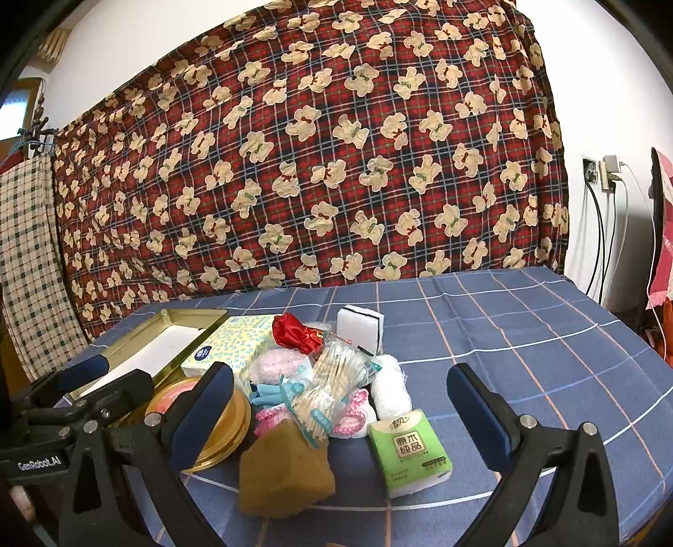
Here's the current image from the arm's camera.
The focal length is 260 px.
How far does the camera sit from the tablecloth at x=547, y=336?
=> about 278 millimetres
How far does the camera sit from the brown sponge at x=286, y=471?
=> about 131 millimetres
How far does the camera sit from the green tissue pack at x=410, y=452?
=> about 158 millimetres
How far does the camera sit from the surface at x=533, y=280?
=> about 448 millimetres
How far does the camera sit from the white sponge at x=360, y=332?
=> about 308 millimetres
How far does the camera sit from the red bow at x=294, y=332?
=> about 251 millimetres
